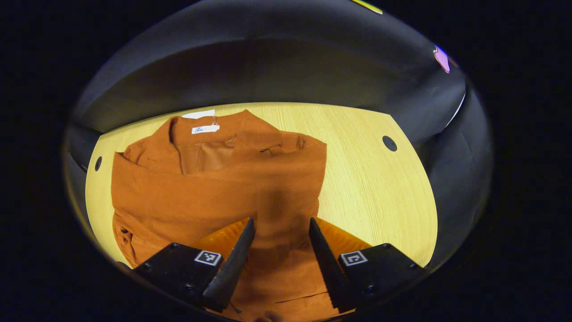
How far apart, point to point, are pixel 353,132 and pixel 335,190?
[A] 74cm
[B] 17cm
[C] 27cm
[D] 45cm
[B] 17cm
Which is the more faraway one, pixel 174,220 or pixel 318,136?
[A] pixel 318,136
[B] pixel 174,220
[A] pixel 318,136
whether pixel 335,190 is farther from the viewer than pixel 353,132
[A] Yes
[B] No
[B] No
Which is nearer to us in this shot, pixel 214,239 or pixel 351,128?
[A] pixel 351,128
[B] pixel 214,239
[B] pixel 214,239
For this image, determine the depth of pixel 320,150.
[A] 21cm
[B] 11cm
[A] 21cm
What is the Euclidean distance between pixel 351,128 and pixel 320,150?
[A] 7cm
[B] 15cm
[B] 15cm
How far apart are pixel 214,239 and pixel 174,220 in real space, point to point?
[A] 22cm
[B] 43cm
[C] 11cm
[C] 11cm
